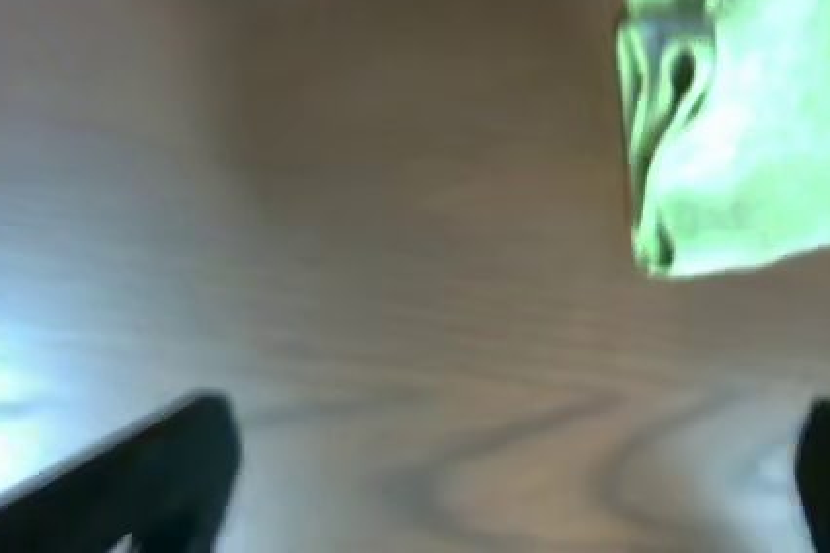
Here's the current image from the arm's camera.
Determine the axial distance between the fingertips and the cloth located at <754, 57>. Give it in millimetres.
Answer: 226 mm ahead.
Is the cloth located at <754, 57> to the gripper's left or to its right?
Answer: Should be right.
